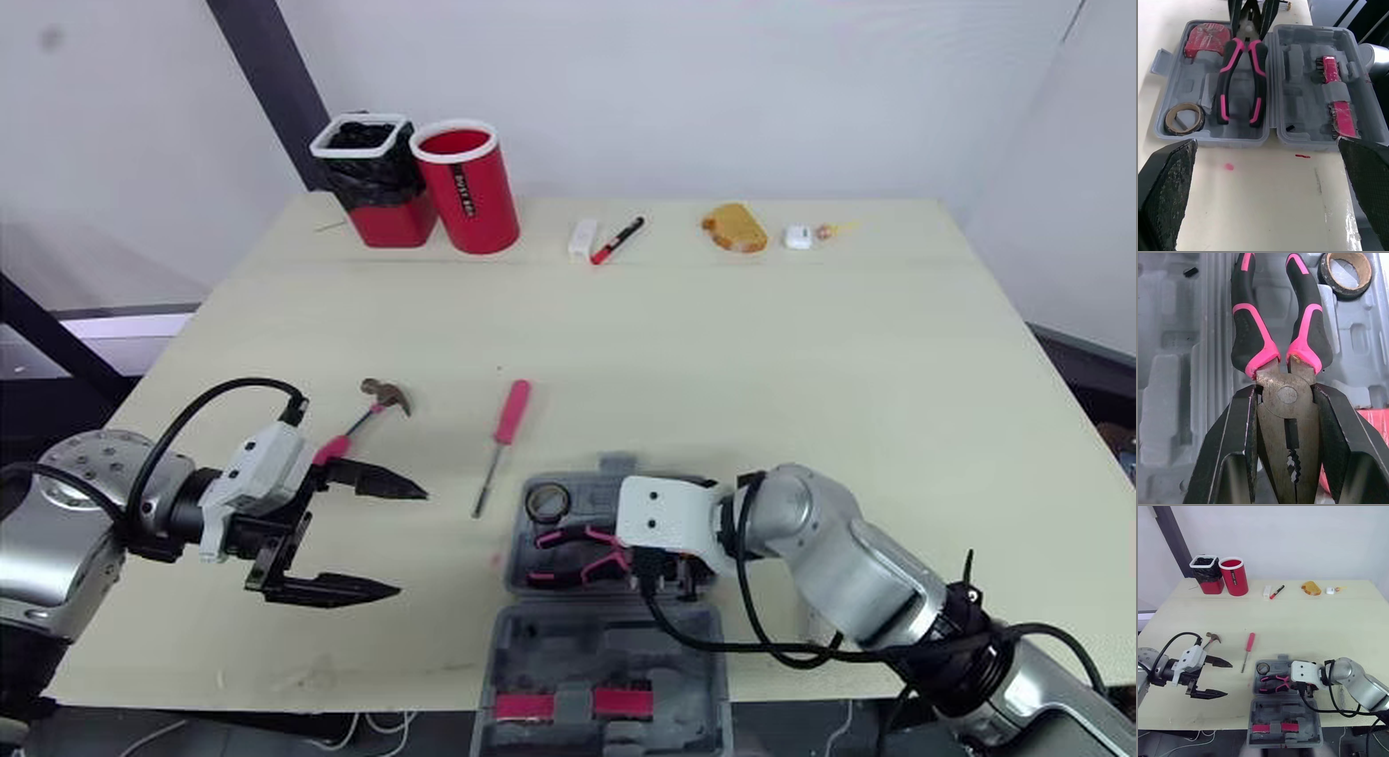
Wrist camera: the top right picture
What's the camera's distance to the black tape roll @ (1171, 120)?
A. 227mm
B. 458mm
A.
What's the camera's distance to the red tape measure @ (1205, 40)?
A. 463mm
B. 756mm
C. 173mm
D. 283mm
D.
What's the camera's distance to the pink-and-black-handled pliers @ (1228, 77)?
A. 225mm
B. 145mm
A.
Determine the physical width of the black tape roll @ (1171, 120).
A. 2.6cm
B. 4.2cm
B.
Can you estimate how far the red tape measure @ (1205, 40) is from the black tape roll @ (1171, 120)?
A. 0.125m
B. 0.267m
A.
